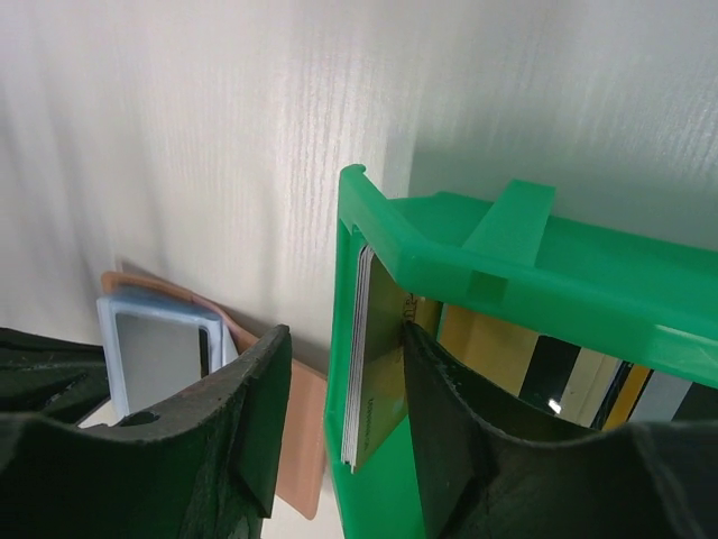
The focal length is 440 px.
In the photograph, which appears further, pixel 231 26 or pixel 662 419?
pixel 231 26

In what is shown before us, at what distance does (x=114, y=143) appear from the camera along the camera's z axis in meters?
0.22

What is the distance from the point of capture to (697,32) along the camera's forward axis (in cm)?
11.3

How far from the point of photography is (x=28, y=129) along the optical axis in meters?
0.25

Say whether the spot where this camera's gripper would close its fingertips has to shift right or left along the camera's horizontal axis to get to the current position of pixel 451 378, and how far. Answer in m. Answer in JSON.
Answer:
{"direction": "right", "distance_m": 0.024}

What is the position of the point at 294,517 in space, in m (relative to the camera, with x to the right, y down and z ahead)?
(-0.042, 0.159, 0.284)

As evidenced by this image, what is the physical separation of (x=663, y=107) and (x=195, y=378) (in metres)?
0.24

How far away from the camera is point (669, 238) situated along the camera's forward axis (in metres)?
0.13

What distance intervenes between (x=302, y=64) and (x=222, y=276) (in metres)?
0.11

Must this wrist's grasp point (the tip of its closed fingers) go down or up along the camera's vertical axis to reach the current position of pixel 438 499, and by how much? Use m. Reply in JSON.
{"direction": "down", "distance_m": 0.025}

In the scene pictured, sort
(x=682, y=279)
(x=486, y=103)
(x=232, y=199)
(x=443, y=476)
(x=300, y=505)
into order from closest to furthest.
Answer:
(x=443, y=476) < (x=682, y=279) < (x=486, y=103) < (x=232, y=199) < (x=300, y=505)

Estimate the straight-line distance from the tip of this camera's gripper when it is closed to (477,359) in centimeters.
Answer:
4.9

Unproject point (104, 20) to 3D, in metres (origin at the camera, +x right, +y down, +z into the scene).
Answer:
(-0.115, -0.114, 0.197)

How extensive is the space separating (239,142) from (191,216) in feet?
0.17

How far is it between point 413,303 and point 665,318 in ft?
0.24

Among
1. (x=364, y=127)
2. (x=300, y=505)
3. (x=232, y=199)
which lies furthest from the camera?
(x=300, y=505)

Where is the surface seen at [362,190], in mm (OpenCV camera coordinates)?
(1, -22, 116)

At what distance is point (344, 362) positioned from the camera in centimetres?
13.7

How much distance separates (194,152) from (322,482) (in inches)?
7.59

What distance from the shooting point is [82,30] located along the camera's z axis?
0.20 m

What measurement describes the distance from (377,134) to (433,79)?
0.090ft

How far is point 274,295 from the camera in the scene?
216mm

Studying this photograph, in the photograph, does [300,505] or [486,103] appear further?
[300,505]

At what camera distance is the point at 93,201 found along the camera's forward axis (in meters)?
0.25

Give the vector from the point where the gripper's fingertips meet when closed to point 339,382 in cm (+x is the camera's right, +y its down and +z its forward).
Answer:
(-0.3, 1.5, -0.6)

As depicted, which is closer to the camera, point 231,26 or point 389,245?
point 389,245

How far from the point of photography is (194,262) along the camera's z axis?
9.12 inches
